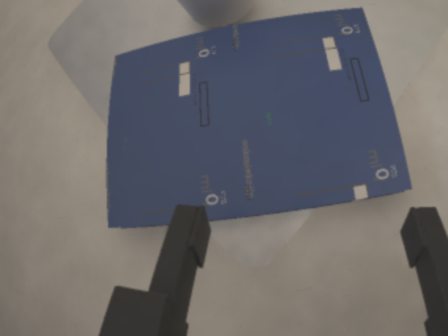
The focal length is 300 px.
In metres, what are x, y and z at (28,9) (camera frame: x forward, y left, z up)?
(0.356, 0.319, 0.227)

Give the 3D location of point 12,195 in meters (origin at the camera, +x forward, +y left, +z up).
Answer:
(0.282, 0.240, -0.034)

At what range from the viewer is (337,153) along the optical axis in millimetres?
179

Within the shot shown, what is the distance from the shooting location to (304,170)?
0.601 ft

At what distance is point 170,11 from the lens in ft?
0.862

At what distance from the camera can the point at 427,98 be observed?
0.185 meters

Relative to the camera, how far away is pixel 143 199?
0.210m

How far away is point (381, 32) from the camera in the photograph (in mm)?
203

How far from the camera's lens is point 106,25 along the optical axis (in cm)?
28.4

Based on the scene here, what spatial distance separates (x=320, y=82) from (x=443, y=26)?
0.445ft

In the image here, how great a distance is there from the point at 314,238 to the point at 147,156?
0.131m

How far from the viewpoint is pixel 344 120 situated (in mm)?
182
